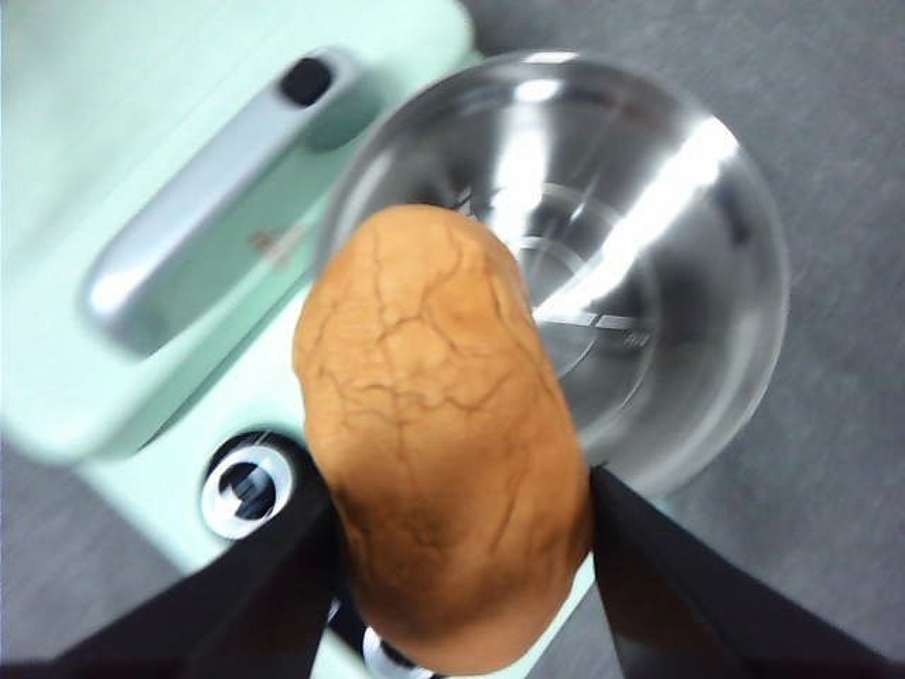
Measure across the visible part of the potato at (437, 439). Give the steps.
Actual size: about 4.4 cm
Opposite edges: (322, 474), (563, 401)
Size in the image = sqrt((563 - 322)^2 + (474 - 401)^2) = 252 px
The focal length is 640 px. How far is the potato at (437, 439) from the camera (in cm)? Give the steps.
Depth = focal length * actual size / size in the image = 640 * 4.4 / 252 = 11.2 cm
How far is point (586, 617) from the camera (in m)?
0.324
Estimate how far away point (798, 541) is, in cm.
33.4
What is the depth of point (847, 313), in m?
0.358
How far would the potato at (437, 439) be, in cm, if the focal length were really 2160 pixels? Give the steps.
Depth = focal length * actual size / size in the image = 2160 * 4.4 / 252 = 37.7 cm
